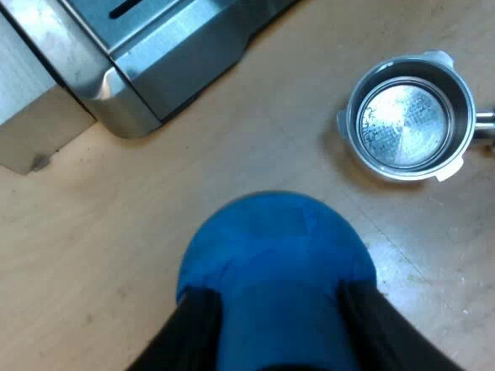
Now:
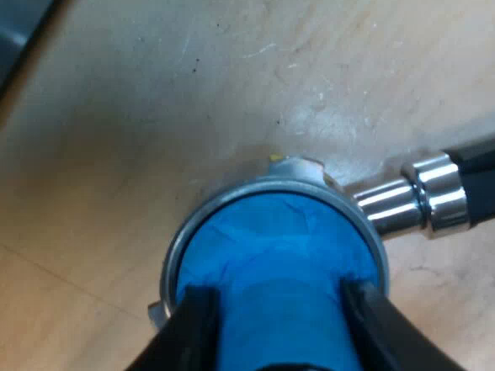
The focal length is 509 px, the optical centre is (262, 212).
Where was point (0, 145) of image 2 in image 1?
[270, 44]
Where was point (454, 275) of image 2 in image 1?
out of view
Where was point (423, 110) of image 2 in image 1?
out of view
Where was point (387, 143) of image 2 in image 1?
[484, 101]
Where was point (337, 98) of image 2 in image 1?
[460, 69]
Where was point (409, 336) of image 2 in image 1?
on the gripper
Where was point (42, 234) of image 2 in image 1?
[274, 94]
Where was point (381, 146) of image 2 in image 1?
[480, 101]
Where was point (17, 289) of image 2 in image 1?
[250, 119]
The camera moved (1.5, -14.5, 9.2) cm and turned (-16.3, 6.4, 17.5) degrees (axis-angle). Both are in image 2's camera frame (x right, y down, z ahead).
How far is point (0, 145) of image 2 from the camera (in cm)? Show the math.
Same point in image 1: (270, 44)
Lens distortion: small
With the camera's turn undone = (270, 44) rotated by (16.3, -6.4, -17.5) degrees = (126, -123)
Parallax in y = -123 − 145 = -268 px
Pixels from centre = -123 − 212 = -335 px
Depth = (focal length × move down − pixels from centre × move ahead) ÷ parallax = (509 × (-14.5) − (-335) × 9.2) ÷ (-268) = (-7380.5 − (-3082)) ÷ (-268) = -4298.5 ÷ (-268) = 16.0 cm
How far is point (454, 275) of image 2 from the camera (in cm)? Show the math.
Same point in image 1: out of view, so can't triangulate
Depth by eye ≈ 17.5 cm
